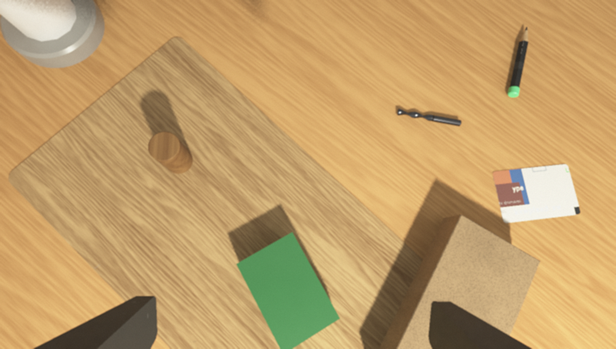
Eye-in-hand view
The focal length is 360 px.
What depth does the camera see the pencil seen at 519,65 at, in m?

Roughly 0.402 meters

Which is closer: the box seen at 464,281, the card seen at 535,193?

The box

Along the viewing direction, how far away is the cylinder seen at 170,152, in m?

Roughly 0.308 meters

Depth comparison between the block seen at 288,292 and pixel 452,175: which is farther?

Pixel 452,175

How much distance separates the camera from pixel 309,57, in m?

Roughly 0.394 meters

More than 0.3 meters between the camera and pixel 269,89?

Yes

Depth to pixel 480,182, please. [m]

Roughly 0.379 meters

